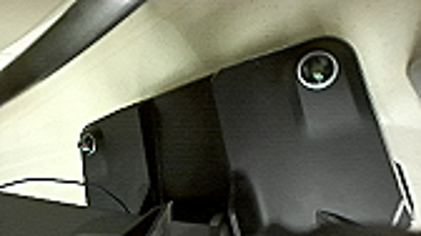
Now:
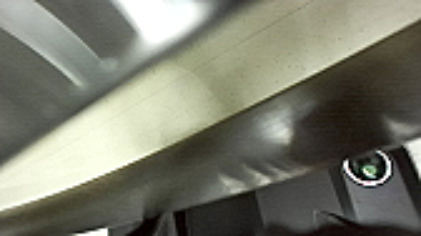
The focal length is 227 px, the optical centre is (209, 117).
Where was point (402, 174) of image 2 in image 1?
[347, 75]
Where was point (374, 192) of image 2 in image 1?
[322, 94]
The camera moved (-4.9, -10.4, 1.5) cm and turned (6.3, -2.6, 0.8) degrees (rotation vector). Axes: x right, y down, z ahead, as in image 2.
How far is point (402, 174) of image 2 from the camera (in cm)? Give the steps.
Same point in image 1: (347, 75)
Lens distortion: small
Corrected for the turn = (347, 75) rotated by (-6.3, 2.6, -0.8) degrees = (359, 98)
Shift in y = 98 − 174 = -76 px
Pixels from centre = 98 − 117 = -19 px
Depth = (focal length × move down − pixels from centre × move ahead) ÷ shift = (227 × (-10.4) − (-19) × 1.5) ÷ (-76) = (-2360.8 − (-28.5)) ÷ (-76) = -2332.3 ÷ (-76) = 30.7 cm
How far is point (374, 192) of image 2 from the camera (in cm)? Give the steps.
Same point in image 1: (322, 94)
Lens distortion: small
Corrected for the turn = (322, 94) rotated by (-6.3, 2.6, -0.8) degrees = (334, 117)
Shift in y = 117 − 192 = -75 px
Pixels from centre = 117 − 117 = 0 px
Depth = (focal length × move down − pixels from centre × move ahead) ÷ shift = (227 × (-10.4) − 0 × 1.5) ÷ (-75) = (-2360.8 − 0) ÷ (-75) = -2360.8 ÷ (-75) = 31.5 cm
